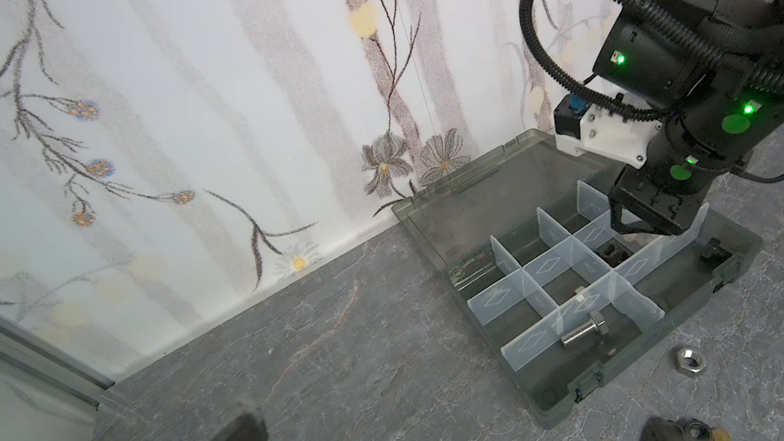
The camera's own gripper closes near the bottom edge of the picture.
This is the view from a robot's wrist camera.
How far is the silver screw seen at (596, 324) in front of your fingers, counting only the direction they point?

around 24.6 cm

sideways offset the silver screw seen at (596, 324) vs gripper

16.0 cm to the right

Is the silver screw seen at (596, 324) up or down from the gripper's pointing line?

down

